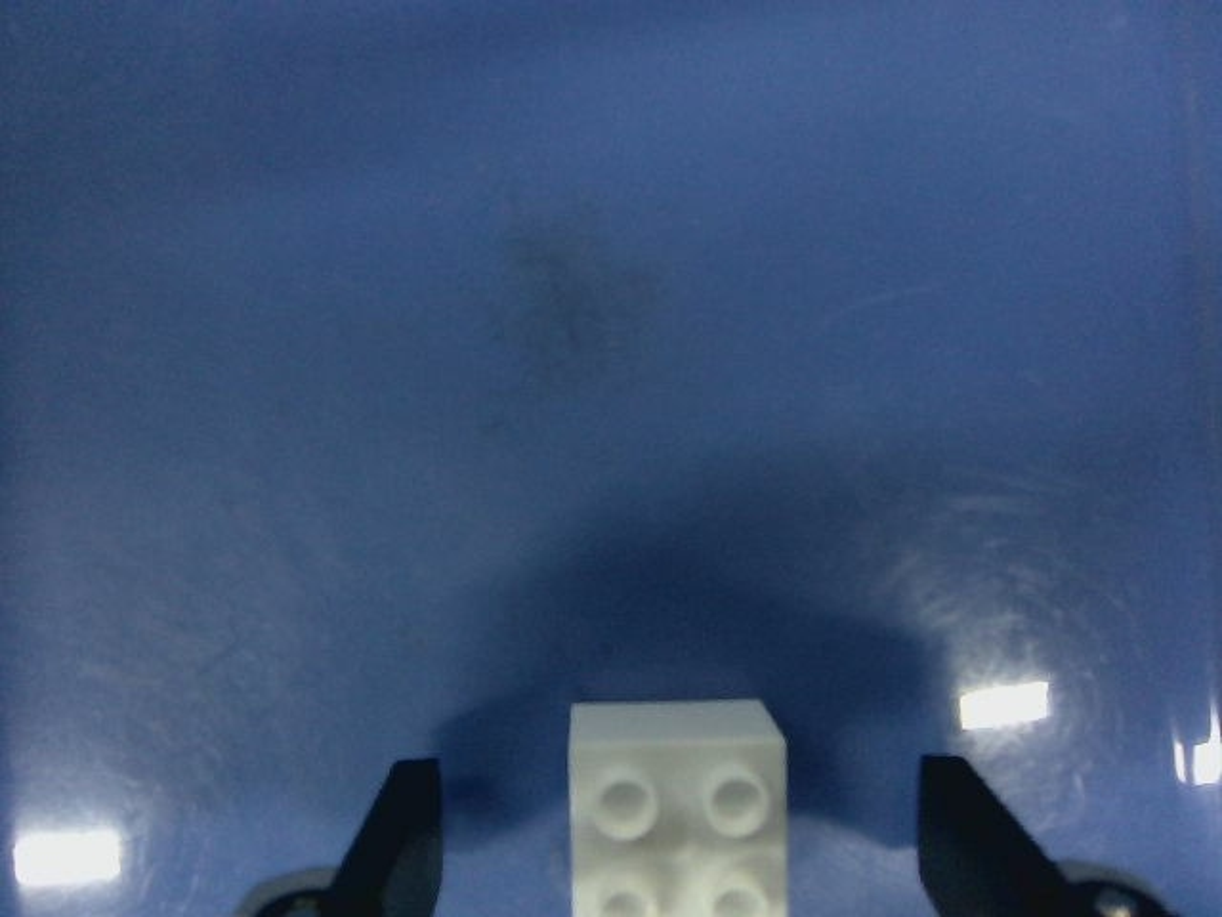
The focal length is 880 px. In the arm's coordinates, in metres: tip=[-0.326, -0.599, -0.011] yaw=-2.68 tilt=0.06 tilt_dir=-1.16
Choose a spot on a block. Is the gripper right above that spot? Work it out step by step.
Block: at (676, 784)
Spot straight below the gripper: (684, 778)
Gap right in the image: about -0.003 m
Gap up in the image: about 0.012 m
Image right, in the arm's axes = (cos(yaw), sin(yaw)) = (cos(-2.68), sin(-2.68)) = (-0.895, -0.445)
Image up, in the arm's axes = (-sin(yaw), cos(yaw)) = (0.445, -0.895)
Move = gap right * image right + gap up * image up = -0.003 * (-0.895, -0.445) + 0.012 * (0.445, -0.895) = (0.008, -0.009) m
Target = tip + move = (-0.326, -0.599) + (0.008, -0.009) = (-0.318, -0.608) m
Distance to move = sqrt(0.008^2 + (-0.009)^2) = 0.012 m
Lined up (within 0.02 m)? 0.012 < 0.02, so yes
